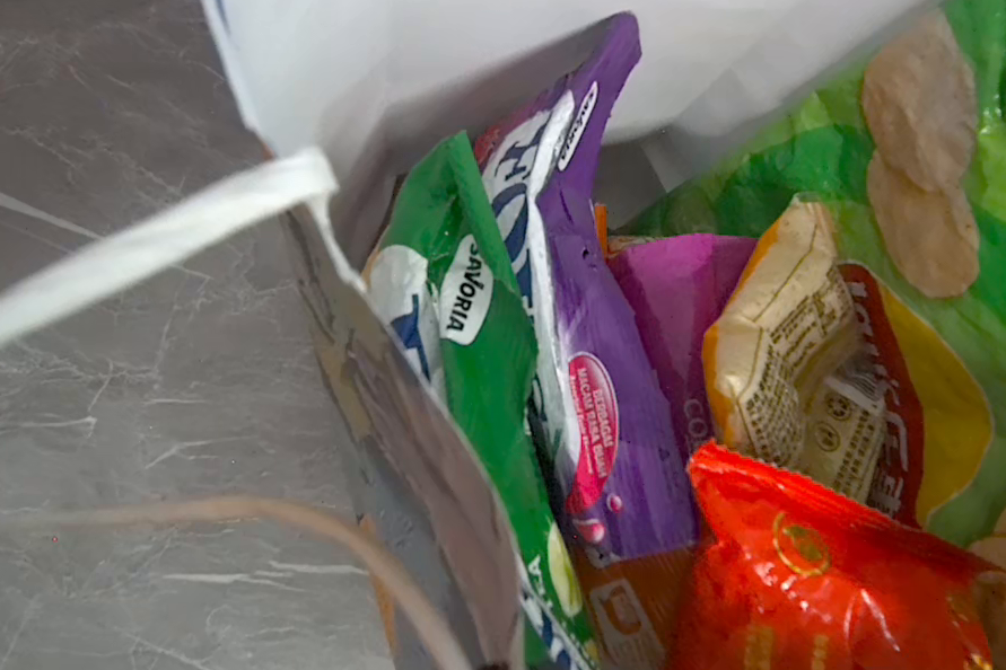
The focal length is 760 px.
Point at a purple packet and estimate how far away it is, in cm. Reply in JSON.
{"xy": [627, 510], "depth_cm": 16.2}
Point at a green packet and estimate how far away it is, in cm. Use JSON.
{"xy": [446, 299], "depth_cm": 15.1}
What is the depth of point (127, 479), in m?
0.309
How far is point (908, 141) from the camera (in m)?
0.189
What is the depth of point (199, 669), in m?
0.301
